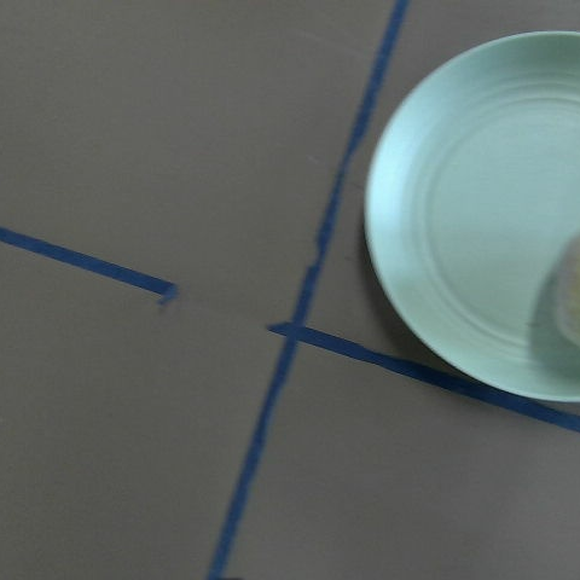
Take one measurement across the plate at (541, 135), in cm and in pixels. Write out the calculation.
True span ~ 22.9 cm
Opposite edges: (558, 32), (558, 400)
Span in pixels = 400 - 32 = 368 px
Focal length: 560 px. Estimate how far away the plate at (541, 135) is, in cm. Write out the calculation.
Depth = focal length * true span / span in pixels = 560 * 22.9 / 368 = 34.8 cm
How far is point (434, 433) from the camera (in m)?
0.358
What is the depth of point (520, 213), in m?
0.363
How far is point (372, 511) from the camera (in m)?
0.356
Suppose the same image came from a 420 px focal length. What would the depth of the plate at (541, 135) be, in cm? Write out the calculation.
Depth = focal length * true span / span in pixels = 420 * 22.9 / 368 = 26.1 cm
